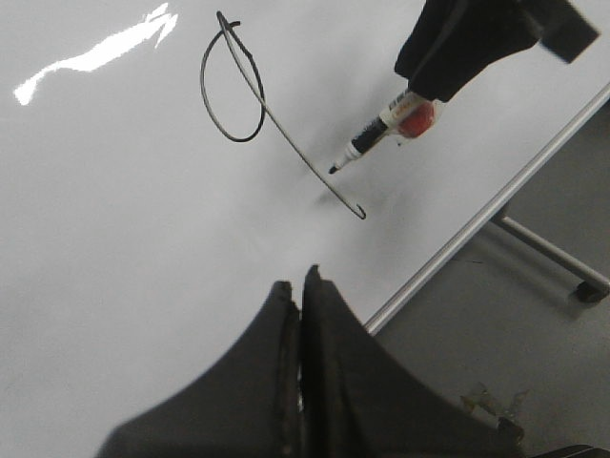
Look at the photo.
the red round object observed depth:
317 millimeters
